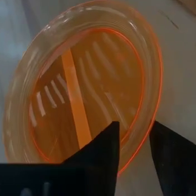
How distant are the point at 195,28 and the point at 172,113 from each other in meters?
0.057

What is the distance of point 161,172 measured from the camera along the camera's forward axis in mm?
81

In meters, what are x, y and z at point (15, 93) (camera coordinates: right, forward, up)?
(-0.085, 0.200, 0.004)

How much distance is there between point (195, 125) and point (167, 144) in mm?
31

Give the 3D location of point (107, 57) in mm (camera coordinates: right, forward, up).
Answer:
(8, 143, 32)

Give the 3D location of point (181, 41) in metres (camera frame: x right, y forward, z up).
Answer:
(0.054, 0.110, 0.037)

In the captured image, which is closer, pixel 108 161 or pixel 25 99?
pixel 108 161

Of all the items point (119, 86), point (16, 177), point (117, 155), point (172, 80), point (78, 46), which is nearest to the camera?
point (16, 177)

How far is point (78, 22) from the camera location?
0.169 metres

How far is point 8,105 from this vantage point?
0.203 meters

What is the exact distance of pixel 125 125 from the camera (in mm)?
117

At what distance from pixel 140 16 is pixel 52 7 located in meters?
0.124

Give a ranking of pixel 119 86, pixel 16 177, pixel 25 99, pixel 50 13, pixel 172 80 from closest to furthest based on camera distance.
pixel 16 177 < pixel 172 80 < pixel 119 86 < pixel 25 99 < pixel 50 13

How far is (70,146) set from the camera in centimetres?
14.1

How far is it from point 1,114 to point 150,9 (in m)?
0.186

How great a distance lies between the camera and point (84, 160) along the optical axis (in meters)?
0.062

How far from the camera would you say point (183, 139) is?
7.4cm

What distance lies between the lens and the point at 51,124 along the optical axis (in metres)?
0.161

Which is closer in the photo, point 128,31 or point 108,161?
point 108,161

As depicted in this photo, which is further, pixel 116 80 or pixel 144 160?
pixel 116 80

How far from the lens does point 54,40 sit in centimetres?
18.4

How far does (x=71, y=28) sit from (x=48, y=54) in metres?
0.035
